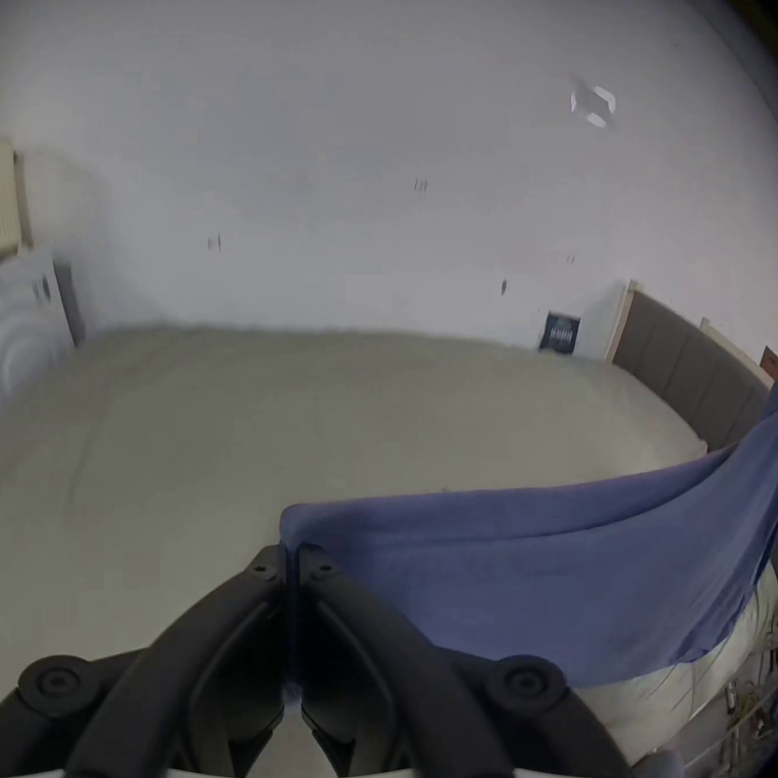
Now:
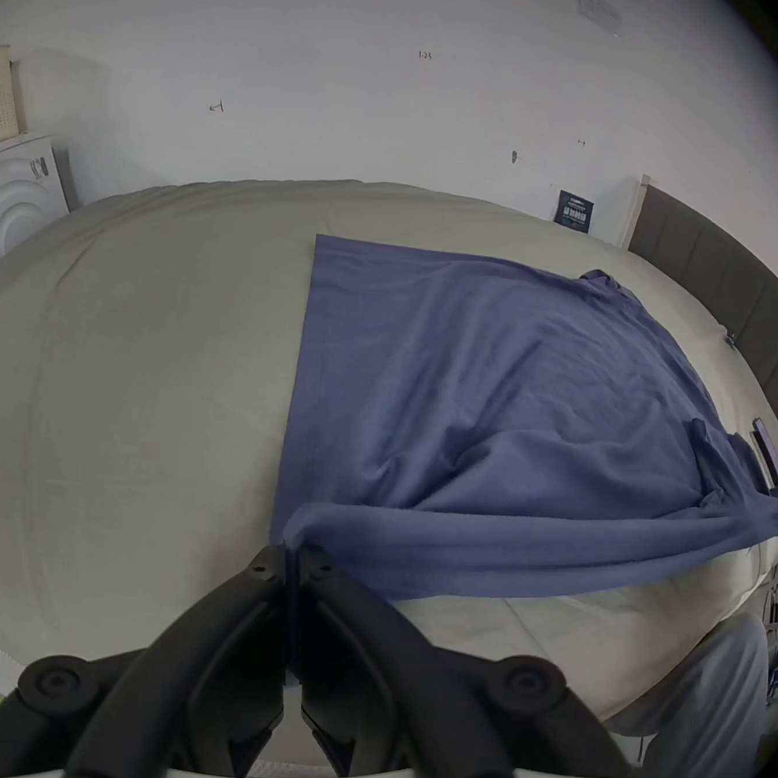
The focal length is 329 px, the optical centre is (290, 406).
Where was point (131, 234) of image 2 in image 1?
[138, 425]
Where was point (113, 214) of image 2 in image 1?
[118, 375]
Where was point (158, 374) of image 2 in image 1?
hidden
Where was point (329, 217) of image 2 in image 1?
[321, 424]
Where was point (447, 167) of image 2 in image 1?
[437, 305]
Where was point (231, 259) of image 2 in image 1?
[234, 500]
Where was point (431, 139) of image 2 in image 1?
[423, 279]
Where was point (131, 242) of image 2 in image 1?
[139, 442]
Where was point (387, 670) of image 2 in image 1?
on the gripper
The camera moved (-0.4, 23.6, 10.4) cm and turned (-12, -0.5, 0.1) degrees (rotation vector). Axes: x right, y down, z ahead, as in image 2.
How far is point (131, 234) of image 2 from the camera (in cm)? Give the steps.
Same point in image 1: (138, 425)
Lens distortion: too large to triangulate
Depth ≈ 52.7 cm
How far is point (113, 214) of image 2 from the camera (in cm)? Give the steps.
Same point in image 1: (118, 375)
Lens distortion: too large to triangulate
Depth ≈ 65.6 cm
